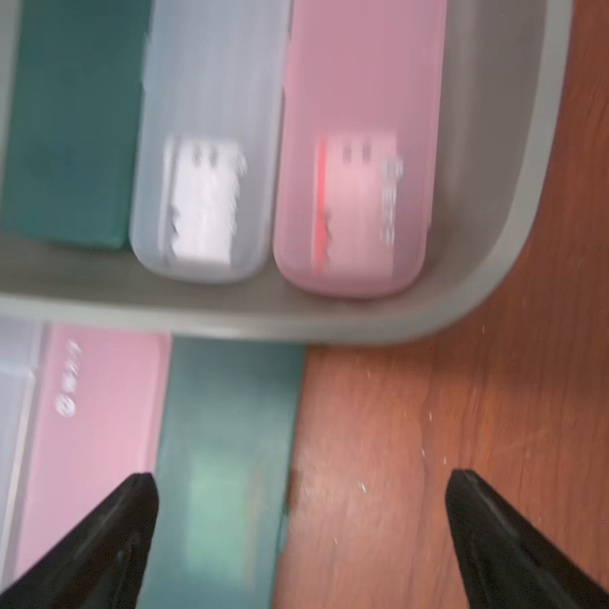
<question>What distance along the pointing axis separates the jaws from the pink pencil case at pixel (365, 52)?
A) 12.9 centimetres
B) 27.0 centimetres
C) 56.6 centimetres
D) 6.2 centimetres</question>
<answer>A</answer>
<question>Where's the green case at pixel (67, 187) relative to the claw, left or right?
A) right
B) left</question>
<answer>B</answer>
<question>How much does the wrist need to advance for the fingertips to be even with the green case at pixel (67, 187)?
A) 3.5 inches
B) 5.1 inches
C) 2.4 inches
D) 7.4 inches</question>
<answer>B</answer>
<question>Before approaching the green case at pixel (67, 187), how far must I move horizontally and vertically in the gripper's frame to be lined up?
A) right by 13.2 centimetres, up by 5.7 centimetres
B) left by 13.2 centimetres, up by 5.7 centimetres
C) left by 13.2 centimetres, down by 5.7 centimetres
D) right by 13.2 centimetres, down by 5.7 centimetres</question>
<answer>B</answer>
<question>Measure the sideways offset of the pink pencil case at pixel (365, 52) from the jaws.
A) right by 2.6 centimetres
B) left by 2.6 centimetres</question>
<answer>A</answer>
